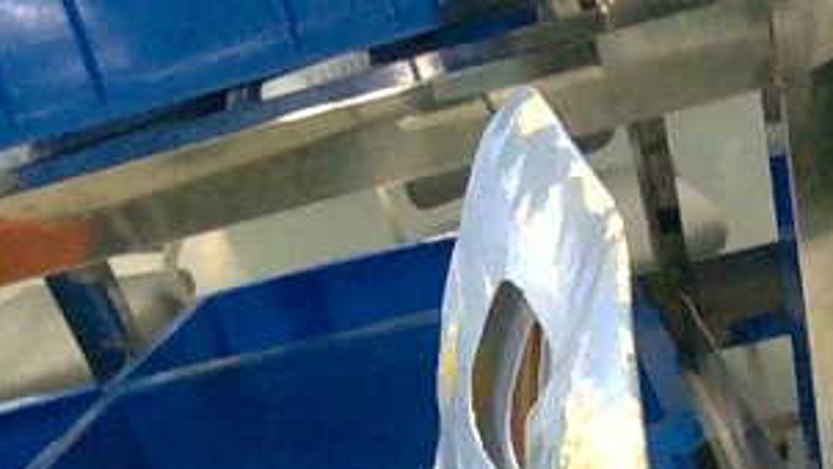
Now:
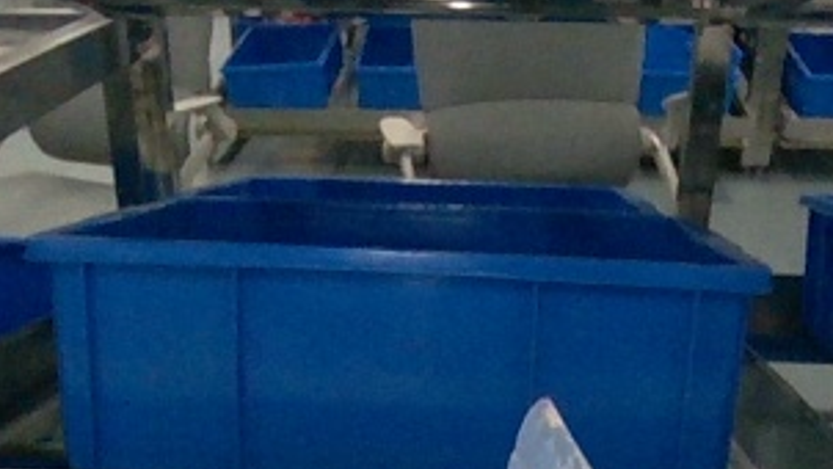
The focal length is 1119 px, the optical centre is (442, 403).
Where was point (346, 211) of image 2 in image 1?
[276, 362]
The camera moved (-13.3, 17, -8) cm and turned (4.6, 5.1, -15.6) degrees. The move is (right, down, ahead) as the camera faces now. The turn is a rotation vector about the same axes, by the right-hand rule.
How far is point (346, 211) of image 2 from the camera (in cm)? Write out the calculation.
In image 1: (276, 362)
Lens distortion: small
With the camera's turn undone = (276, 362) rotated by (-4.6, -5.1, 15.6) degrees = (179, 393)
Parallax in y = 393 - 211 = 182 px
Pixels from centre = 393 - 403 = -10 px
Depth = (focal length * move down - pixels from centre * move ahead) / parallax = (1119 * 17 - (-10) * (-8)) / 182 = (19023 - 80) / 182 = 18943 / 182 = 104.1 cm
